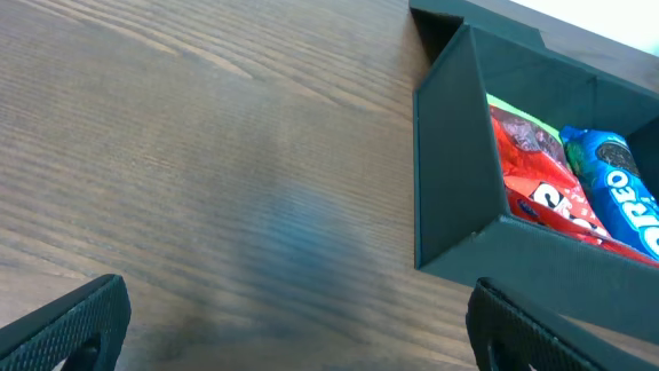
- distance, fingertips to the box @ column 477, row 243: 145 millimeters
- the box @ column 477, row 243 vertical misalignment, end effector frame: 54 millimeters down
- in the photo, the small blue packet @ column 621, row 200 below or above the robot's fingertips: above
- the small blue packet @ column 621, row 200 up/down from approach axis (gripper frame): 73 millimeters down
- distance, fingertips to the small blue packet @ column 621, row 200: 305 millimeters
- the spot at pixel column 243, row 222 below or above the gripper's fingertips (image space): above
